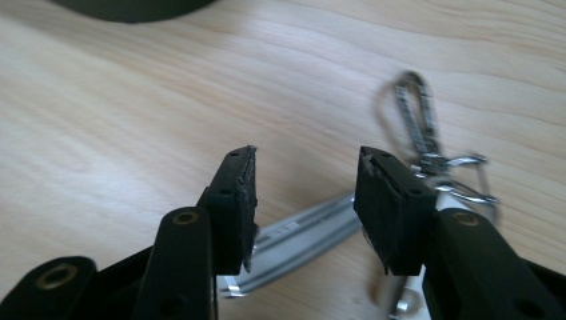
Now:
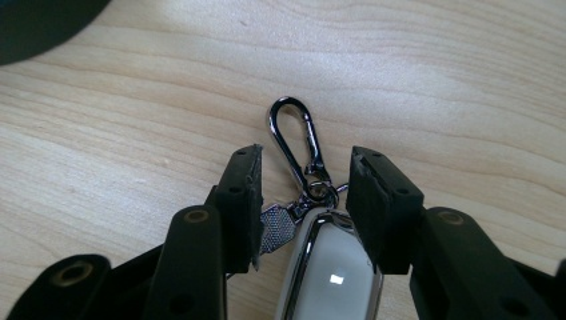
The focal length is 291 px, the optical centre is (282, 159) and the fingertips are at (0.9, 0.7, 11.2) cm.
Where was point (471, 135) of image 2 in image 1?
out of view
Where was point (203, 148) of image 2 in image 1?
[322, 114]
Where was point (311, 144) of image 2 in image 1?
[425, 121]
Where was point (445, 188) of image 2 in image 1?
[547, 174]
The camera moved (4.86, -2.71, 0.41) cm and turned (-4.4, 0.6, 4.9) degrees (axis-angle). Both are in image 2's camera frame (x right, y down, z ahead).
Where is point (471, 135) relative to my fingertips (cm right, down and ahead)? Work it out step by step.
Match in image 1: out of view, so can't triangulate
Depth by eye ~ 13.0 cm
Right of the camera = (x - centre x) * depth / focal length = (471 - 282) * 13.0 / 291 = 8.4 cm
Down from the camera = (y - centre y) * depth / focal length = (135 - 159) * 13.0 / 291 = -1.1 cm
From the fingertips = (right, down, depth) - fingertips = (8.4, -1.1, 13.0) - (0.9, 0.7, 11.2) = (7.5, -1.8, 1.8) cm
If I closed now, would that point be between the fingertips? no
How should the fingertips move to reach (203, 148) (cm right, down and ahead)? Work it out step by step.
Match in image 1: (322, 114)
Lens distortion: small
Without the rotation = (322, 114) rotated by (4.4, -0.6, -4.9) degrees = (314, 88)
Parallax in x = 314 - 203 = 111 px
Pixels from centre = 314 - 282 = 32 px
Depth = (focal length * move right - pixels from centre * move ahead) / parallax = (291 * 4.86 - 32 * 0.41) / 111 = (1414.26 - 13.12) / 111 = 1401.14 / 111 = 12.6 cm
Right of the camera = (x - centre x) * depth / focal length = (203 - 282) * 12.6 / 291 = -3.4 cm
Down from the camera = (y - centre y) * depth / focal length = (148 - 159) * 12.6 / 291 = -0.5 cm
From the fingertips = (right, down, depth) - fingertips = (-3.4, -0.5, 12.6) - (0.9, 0.7, 11.2) = (-4.3, -1.2, 1.4) cm
If I closed now, would that point be between the fingertips? no
